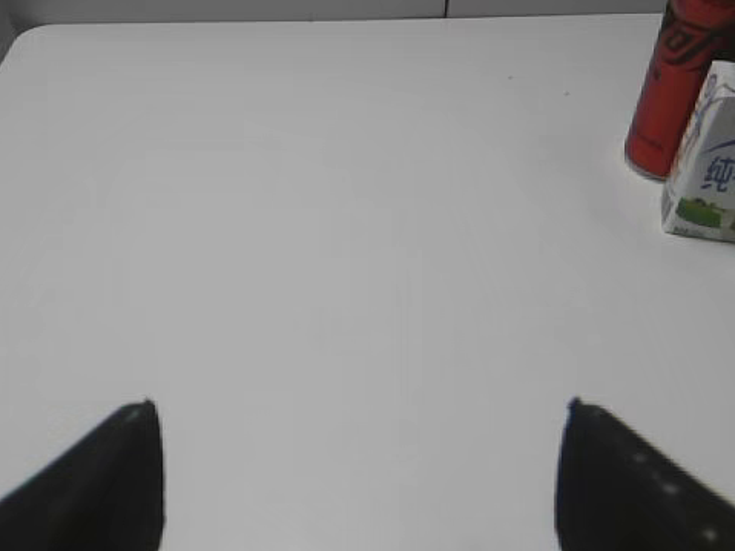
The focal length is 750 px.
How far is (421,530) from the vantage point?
35.1cm

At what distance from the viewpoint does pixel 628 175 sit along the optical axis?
534 mm

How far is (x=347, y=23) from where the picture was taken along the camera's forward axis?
693 mm

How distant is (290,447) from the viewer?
38.1cm

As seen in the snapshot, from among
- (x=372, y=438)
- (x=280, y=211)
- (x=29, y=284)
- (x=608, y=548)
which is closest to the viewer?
(x=608, y=548)

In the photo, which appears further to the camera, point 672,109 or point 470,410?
point 672,109

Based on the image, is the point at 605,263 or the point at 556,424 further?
the point at 605,263

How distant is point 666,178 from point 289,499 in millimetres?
336

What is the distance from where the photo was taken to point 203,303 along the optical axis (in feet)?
1.48

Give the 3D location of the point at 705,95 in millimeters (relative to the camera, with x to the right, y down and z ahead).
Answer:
(194, -104, 442)

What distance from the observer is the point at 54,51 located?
0.66 metres

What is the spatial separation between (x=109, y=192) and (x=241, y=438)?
0.759 feet

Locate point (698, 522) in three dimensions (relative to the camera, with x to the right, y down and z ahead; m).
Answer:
(0.036, 0.027, 0.085)

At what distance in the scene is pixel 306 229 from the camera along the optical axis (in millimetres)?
498

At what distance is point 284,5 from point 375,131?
0.20 meters

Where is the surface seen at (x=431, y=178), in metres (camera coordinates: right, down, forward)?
(0.046, -0.069, 0.534)

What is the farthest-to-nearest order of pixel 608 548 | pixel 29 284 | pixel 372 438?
pixel 29 284, pixel 372 438, pixel 608 548

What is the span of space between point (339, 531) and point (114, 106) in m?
0.40

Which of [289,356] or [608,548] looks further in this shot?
[289,356]

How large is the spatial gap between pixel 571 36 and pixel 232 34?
30.3cm

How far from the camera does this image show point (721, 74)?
0.43 meters

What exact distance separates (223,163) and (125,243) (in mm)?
101

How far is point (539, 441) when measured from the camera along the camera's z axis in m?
0.39
